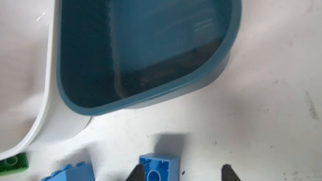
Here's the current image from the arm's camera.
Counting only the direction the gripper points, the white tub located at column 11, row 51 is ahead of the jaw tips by 18 centimeters.
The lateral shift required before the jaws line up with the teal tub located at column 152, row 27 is 3 centimeters left.
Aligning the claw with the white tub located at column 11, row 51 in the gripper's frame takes 26 centimeters left and 2 centimeters up.
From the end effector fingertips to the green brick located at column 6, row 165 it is 26 centimeters.
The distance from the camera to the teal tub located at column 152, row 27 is 20 centimeters.
